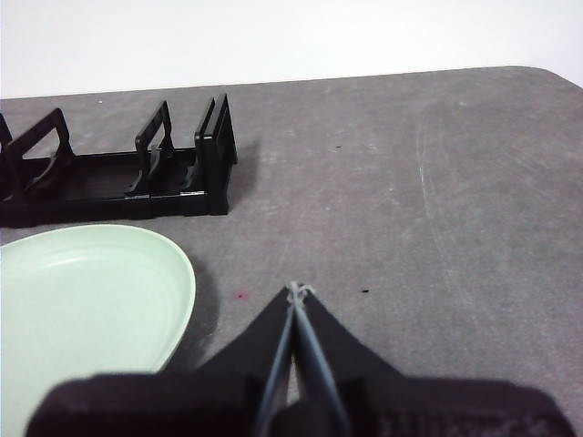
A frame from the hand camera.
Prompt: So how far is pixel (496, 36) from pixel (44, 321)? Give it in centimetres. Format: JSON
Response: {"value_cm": 74.1}

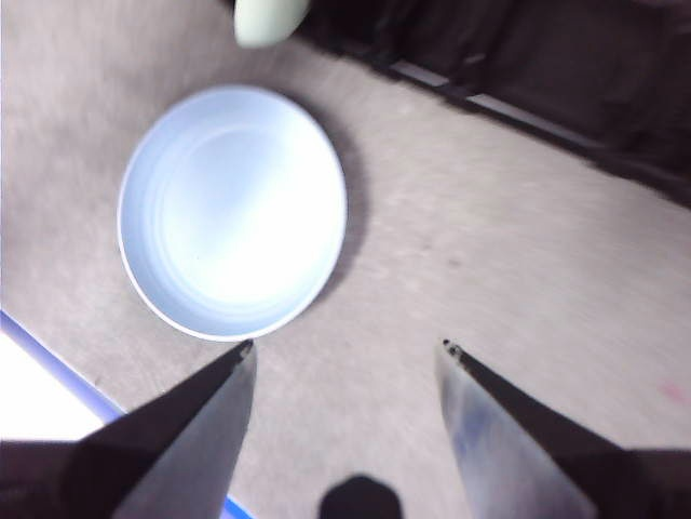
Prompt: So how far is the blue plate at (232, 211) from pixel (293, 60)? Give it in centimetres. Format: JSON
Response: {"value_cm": 13.5}

